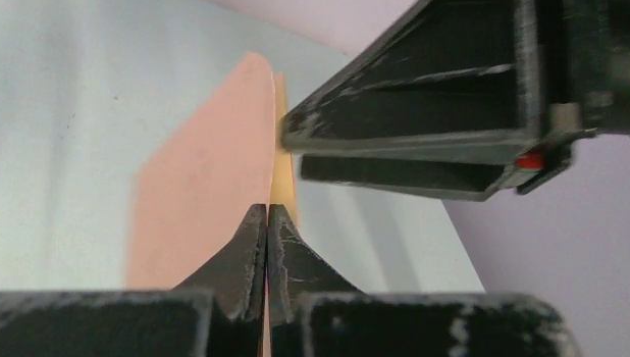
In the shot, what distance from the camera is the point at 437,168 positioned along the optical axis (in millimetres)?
195

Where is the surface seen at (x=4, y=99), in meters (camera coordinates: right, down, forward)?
(-0.288, -0.073, 0.377)

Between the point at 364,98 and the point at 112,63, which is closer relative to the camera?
the point at 364,98

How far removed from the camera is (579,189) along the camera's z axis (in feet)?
2.381

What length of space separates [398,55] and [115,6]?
51.2 centimetres

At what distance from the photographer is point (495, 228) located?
2.669 feet

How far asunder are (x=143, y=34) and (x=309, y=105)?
475mm

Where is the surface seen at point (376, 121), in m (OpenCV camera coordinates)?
(0.021, -0.020, 0.152)

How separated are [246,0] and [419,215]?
461 millimetres

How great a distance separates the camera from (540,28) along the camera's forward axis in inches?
5.95

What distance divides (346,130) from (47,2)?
0.485 m

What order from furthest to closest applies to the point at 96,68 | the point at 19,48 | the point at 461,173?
the point at 96,68, the point at 19,48, the point at 461,173

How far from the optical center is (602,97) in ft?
0.457

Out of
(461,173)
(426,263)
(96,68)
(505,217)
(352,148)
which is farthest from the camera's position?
(505,217)

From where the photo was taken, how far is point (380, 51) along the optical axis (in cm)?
15.9

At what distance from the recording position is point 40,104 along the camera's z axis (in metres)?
0.398

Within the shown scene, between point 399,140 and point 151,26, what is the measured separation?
521 mm

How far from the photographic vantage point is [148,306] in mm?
33

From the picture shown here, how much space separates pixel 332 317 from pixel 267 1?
0.778m

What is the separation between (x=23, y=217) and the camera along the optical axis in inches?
13.31

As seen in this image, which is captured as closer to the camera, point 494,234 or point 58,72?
point 58,72

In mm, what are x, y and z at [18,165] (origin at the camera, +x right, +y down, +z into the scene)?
(-256, -11, 355)

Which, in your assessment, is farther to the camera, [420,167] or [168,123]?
[168,123]
